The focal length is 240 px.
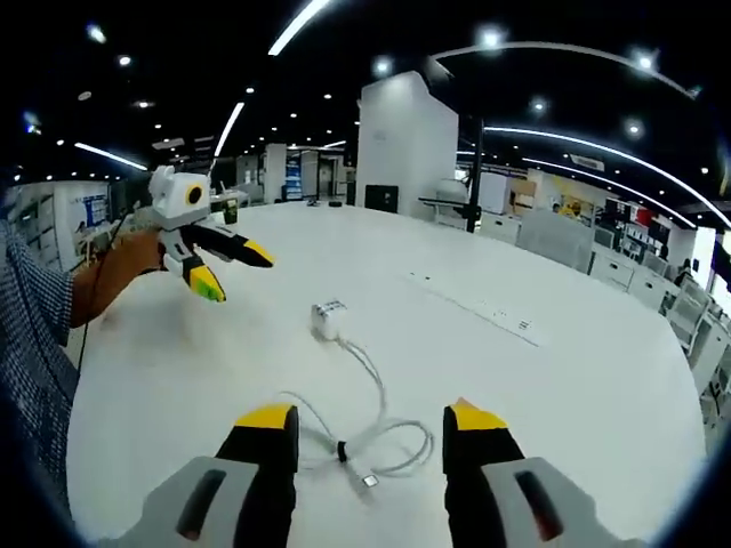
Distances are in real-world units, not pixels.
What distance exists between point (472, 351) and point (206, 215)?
1.298ft

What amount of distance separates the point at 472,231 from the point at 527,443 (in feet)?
3.141

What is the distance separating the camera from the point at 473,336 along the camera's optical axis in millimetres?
290

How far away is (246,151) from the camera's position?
17.528 ft

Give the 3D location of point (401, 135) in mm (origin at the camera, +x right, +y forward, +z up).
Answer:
(380, 2498, 1861)

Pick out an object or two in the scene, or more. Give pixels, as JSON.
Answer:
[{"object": "Type-C cable", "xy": [371, 440]}]

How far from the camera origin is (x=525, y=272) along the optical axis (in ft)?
1.786

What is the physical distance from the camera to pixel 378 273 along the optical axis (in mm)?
471

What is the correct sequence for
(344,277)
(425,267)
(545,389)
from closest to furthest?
(545,389)
(344,277)
(425,267)

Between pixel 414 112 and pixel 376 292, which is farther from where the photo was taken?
pixel 414 112

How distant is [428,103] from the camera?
230.2 centimetres

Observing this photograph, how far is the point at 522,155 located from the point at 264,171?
21.922 feet

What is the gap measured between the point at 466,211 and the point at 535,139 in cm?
497.6

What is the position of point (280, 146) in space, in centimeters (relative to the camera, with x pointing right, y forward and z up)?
(-250.5, 555.8, 394.4)

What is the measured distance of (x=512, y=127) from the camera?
3352 mm

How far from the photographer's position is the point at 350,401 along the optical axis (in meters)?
0.195

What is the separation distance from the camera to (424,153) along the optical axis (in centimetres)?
258.9

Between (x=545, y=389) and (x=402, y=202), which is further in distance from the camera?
(x=402, y=202)
